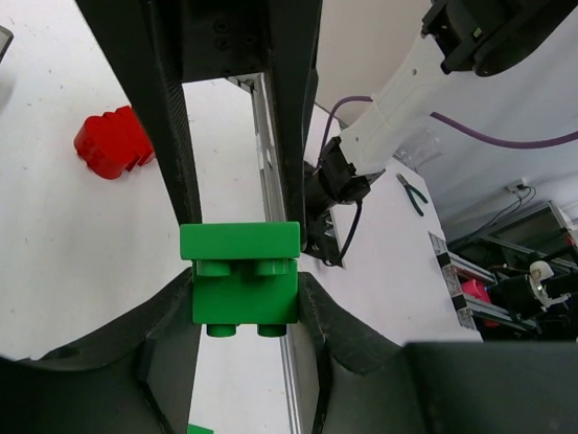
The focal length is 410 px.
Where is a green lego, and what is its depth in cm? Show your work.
Location: (246, 270)
Edge pixels: (193, 279), (297, 279)
Size in pixels = 297 - 193 = 104 px
Physical size ≈ 3.1 cm
Distance = focal length * physical size / size in pixels = 410 * 3.1 / 104 = 12.2 cm
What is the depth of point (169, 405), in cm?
9.6
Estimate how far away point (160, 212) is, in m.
0.48
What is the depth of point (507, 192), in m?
2.51
